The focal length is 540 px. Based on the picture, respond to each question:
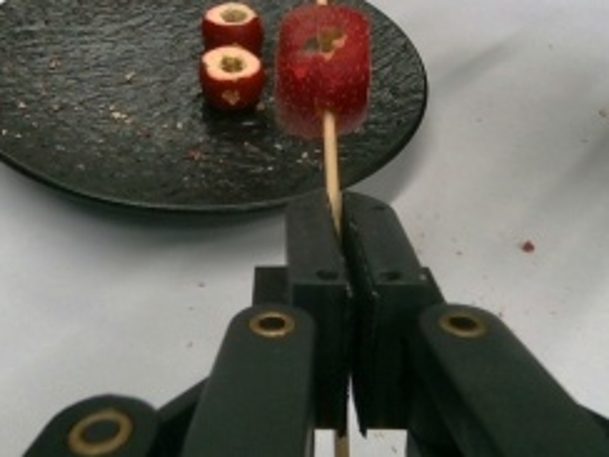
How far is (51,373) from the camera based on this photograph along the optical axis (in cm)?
16.0

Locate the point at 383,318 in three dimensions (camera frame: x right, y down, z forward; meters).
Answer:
(0.011, 0.013, 0.078)

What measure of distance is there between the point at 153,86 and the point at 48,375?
0.14 meters

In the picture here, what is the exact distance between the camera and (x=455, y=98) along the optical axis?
28.6 centimetres

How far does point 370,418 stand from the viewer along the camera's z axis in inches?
3.21

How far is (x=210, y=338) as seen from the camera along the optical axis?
175 mm

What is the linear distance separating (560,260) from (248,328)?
0.591 ft

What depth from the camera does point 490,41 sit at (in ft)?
1.10

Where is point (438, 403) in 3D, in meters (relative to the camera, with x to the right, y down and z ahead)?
(0.016, 0.021, 0.067)

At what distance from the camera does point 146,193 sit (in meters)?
0.18

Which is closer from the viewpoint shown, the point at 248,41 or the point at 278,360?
the point at 278,360

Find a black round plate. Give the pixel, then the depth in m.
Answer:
(63, 81), 0.233 m

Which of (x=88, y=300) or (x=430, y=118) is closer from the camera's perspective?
(x=88, y=300)

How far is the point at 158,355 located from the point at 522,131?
206mm

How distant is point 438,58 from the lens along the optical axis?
312 millimetres

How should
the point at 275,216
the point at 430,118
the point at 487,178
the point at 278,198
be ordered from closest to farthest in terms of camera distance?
the point at 278,198
the point at 275,216
the point at 487,178
the point at 430,118

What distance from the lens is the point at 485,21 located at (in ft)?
1.15

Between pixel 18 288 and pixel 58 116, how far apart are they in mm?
77
